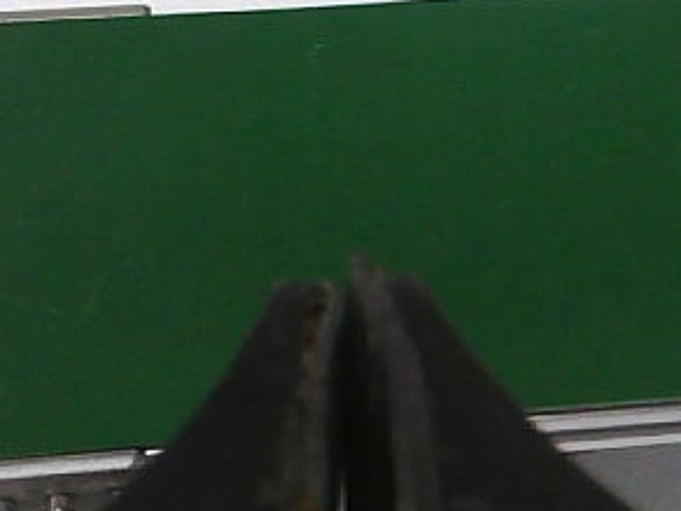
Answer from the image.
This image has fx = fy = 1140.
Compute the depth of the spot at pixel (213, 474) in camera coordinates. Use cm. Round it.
I'd estimate 8 cm.

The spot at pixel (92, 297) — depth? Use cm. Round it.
Approximately 31 cm.

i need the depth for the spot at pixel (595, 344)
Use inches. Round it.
Around 12 in.

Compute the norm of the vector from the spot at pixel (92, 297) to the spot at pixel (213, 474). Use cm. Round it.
Straight line: 24 cm.

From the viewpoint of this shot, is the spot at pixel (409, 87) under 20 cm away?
no

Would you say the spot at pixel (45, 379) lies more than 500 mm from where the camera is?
no

